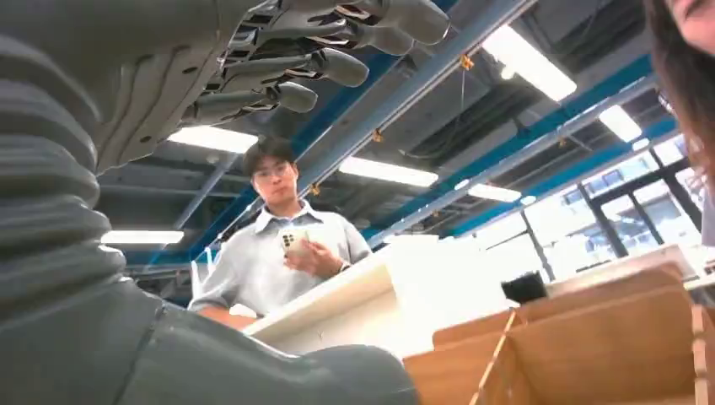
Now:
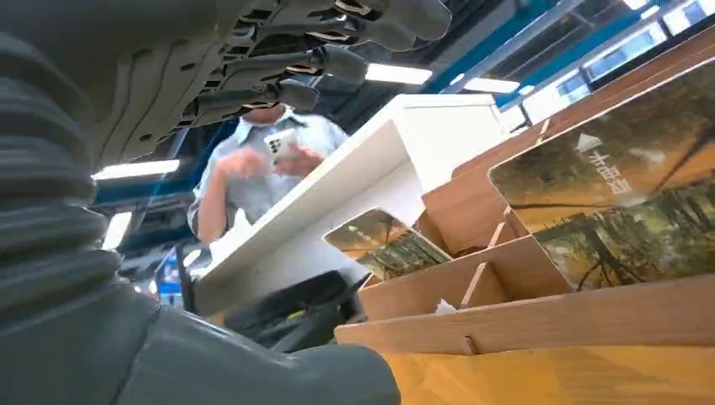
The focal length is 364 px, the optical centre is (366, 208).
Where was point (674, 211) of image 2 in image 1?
out of view
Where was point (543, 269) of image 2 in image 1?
out of view
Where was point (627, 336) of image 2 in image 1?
out of view
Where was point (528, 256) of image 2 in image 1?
out of view
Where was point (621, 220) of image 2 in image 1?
out of view
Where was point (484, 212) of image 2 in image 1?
[456, 389]
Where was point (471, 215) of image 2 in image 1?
[445, 389]
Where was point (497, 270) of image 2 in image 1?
out of view
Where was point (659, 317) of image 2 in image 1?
out of view
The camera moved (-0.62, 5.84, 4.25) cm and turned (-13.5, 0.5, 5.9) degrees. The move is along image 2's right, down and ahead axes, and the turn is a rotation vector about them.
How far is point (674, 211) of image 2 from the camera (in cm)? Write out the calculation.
In image 1: out of view, so can't triangulate
Depth ≈ 7.8 cm
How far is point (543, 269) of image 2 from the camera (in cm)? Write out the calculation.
In image 1: out of view, so can't triangulate
Depth ≈ 13.1 cm
